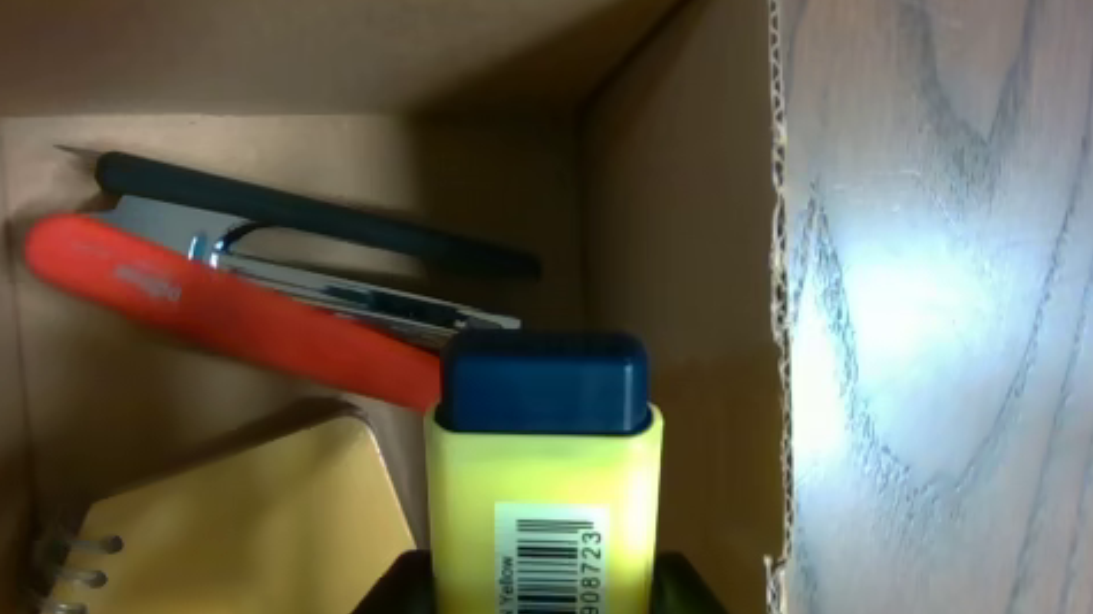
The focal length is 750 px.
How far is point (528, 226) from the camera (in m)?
0.177
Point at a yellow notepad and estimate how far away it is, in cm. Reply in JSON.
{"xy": [233, 585], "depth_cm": 16.1}
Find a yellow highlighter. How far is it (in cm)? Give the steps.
Location: (546, 513)
Edge pixels: (433, 536), (654, 536)
Span in pixels = 654 − 433 = 221 px
Actual span ≈ 2.4 cm
Distance from the camera = focal length × actual span / span in pixels = 750 × 2.4 / 221 = 8.1 cm
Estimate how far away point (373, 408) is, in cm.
17.2
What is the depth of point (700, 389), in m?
0.110
